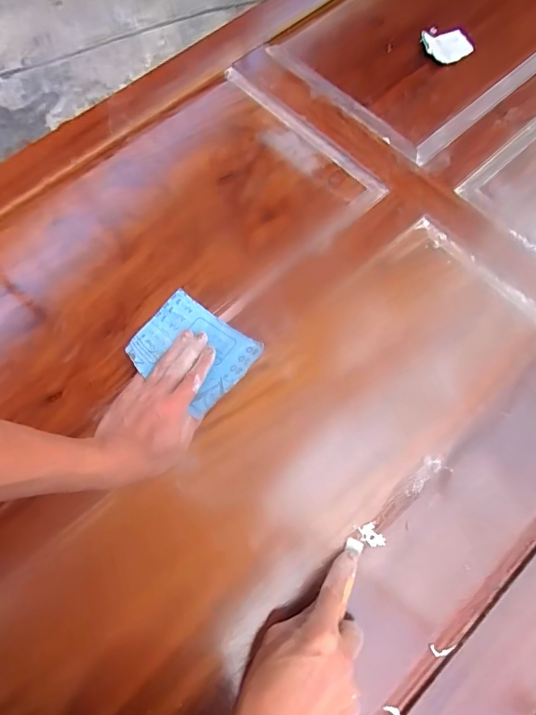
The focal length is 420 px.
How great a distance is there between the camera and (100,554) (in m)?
0.44

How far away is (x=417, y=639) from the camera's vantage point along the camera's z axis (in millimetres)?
404

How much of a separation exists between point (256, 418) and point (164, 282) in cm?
21.4

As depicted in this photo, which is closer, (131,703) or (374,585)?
(131,703)

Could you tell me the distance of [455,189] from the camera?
58.9 cm

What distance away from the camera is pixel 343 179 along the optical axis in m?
0.59

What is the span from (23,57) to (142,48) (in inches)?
14.50

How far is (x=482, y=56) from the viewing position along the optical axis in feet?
2.23

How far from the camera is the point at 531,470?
17.96 inches

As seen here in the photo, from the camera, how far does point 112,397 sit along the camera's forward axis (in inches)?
19.36

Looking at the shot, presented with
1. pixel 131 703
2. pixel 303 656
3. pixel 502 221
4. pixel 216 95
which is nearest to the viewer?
pixel 303 656

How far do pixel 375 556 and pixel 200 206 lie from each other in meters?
0.49

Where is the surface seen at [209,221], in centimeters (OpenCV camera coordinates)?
(-8.0, -18.7, 58.3)

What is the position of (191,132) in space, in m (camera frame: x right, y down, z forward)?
(-0.118, -0.345, 0.649)

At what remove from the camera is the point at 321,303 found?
534 mm

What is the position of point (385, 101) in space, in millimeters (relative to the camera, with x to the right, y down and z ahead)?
(179, -389, 645)

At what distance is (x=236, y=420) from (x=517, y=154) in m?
0.56

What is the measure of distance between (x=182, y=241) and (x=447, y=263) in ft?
1.15

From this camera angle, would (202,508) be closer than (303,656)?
No

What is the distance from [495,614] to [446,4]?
2.976 feet

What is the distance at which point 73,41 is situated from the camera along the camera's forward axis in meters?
1.33

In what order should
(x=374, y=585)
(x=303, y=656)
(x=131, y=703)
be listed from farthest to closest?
(x=374, y=585)
(x=131, y=703)
(x=303, y=656)

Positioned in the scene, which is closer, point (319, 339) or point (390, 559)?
point (390, 559)
